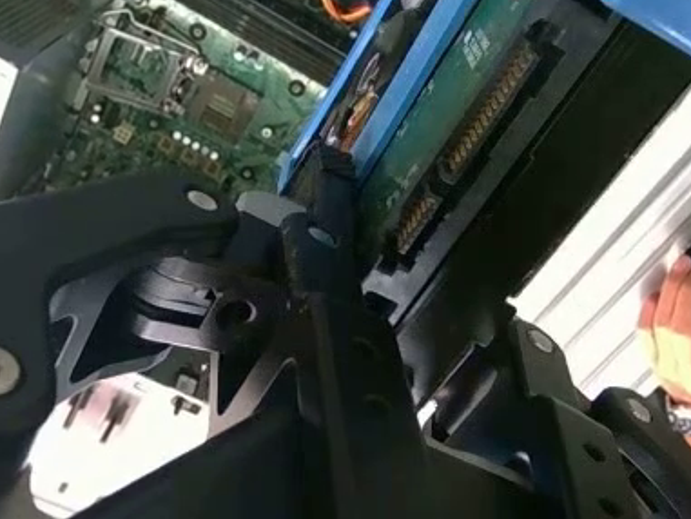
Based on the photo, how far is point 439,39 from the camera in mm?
139

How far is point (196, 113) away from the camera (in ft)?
1.66

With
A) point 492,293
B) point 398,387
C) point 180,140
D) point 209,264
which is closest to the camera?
point 398,387

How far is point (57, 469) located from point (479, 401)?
718 millimetres

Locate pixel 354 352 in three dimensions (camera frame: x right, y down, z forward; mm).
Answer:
(1, 12, 89)

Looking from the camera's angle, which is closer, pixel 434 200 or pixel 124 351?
pixel 124 351

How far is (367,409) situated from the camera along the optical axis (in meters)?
0.08

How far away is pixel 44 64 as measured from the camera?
0.39m

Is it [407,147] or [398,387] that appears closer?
[398,387]

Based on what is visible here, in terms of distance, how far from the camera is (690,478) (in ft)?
0.34

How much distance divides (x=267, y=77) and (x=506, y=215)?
394mm

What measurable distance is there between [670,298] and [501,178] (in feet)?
1.59

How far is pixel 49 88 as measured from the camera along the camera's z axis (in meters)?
0.43

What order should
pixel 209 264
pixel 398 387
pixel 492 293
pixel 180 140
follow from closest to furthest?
pixel 398 387 < pixel 209 264 < pixel 492 293 < pixel 180 140

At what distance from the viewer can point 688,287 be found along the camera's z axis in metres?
0.54

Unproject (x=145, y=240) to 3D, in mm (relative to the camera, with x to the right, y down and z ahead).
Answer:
(-26, -3, 95)

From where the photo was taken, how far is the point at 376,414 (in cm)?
8.1

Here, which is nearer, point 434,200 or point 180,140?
point 434,200

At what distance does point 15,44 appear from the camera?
36.4 cm

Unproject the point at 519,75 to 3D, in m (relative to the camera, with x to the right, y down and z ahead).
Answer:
(0.028, -0.029, 0.114)

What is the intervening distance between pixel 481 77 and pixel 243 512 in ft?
0.27

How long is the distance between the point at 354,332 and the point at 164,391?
0.37 meters

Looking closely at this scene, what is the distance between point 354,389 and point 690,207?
0.54 metres
